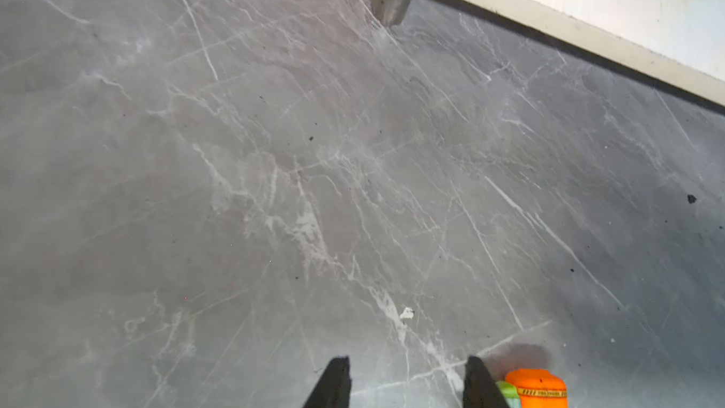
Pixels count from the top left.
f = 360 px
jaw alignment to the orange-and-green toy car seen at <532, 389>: 2.6in to the right, 3.6in down
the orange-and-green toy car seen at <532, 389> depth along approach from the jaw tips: 2.3in
